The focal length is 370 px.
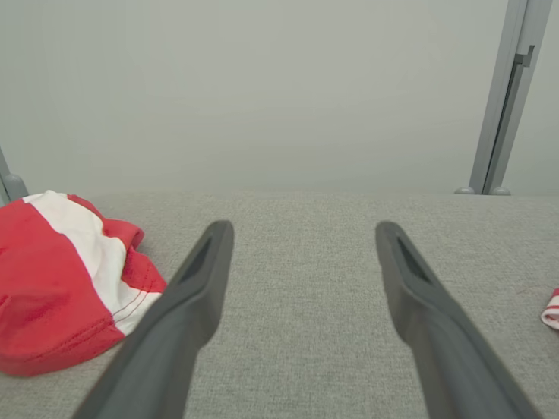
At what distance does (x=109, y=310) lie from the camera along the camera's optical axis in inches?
9.78

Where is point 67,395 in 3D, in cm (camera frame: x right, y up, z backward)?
(-12.2, -10.8, -22.1)

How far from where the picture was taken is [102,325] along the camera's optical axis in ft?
0.799

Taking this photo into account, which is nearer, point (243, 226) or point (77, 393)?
point (77, 393)

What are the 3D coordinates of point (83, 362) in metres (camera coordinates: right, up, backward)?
(-0.122, -0.096, -0.240)

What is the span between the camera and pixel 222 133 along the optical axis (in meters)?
0.730

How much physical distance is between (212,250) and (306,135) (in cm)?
63.5

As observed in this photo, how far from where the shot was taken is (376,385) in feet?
0.672

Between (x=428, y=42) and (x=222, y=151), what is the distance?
1.394ft

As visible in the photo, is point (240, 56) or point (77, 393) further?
point (240, 56)

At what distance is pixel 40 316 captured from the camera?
0.807ft

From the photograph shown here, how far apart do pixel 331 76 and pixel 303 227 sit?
1.267ft

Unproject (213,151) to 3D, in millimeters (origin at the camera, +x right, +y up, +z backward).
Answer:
(-129, 115, -751)

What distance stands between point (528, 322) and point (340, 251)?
14.9 cm

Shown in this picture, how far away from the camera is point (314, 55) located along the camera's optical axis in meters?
0.633

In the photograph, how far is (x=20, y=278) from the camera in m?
0.267

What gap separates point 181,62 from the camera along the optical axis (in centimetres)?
67.6

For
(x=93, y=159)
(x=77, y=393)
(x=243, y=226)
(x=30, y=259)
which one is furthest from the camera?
(x=93, y=159)

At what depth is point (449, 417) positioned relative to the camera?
0.193ft

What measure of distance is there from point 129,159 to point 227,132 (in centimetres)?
22.2

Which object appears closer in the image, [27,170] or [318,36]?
[318,36]

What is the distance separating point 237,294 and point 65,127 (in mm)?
676

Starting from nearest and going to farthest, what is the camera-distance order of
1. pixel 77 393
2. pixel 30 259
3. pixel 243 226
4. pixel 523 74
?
pixel 77 393, pixel 30 259, pixel 243 226, pixel 523 74
